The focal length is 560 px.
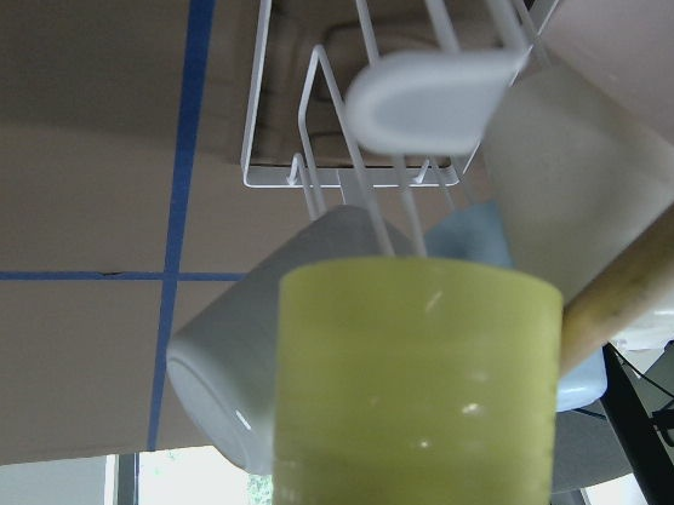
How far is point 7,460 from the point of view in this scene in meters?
0.632

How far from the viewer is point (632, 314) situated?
0.121 meters

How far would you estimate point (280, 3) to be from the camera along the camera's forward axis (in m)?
0.234

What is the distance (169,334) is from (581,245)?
1.207 ft

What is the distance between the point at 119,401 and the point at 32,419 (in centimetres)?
8.5

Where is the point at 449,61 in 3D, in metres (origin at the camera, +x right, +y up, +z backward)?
(0.018, 0.030, -0.088)

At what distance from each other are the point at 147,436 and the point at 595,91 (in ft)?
2.051

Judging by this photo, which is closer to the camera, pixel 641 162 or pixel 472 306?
pixel 472 306

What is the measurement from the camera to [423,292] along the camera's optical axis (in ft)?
0.333

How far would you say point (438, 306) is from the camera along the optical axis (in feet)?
0.332

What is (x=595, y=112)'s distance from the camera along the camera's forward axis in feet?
0.545

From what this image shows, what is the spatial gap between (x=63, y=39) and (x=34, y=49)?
1.3 centimetres

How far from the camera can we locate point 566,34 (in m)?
0.138

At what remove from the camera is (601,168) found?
0.163 m

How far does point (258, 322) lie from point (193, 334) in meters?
0.019

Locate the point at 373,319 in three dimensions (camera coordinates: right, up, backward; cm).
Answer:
(0.7, -1.2, -10.3)

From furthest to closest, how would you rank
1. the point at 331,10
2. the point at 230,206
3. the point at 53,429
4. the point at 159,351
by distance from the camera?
the point at 53,429 → the point at 159,351 → the point at 230,206 → the point at 331,10

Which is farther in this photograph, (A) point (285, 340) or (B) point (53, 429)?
(B) point (53, 429)

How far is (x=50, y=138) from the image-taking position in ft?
0.897

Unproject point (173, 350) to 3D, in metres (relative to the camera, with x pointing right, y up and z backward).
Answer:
(-0.047, -0.028, -0.162)

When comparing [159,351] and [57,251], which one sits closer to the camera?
[57,251]

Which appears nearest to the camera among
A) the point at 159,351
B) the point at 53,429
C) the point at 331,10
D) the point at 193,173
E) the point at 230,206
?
the point at 331,10

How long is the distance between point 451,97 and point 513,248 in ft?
0.363
